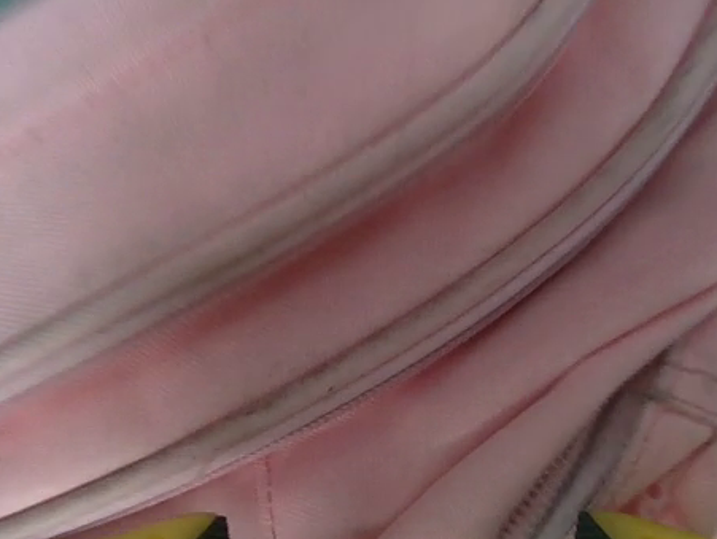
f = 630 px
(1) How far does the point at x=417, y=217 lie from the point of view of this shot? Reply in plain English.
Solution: It's roughly 0.10m from the lens.
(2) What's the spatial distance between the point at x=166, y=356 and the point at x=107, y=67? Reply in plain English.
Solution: ~0.05m
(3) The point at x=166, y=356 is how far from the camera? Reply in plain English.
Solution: 0.11m from the camera.
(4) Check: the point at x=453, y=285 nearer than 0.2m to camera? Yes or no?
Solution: yes
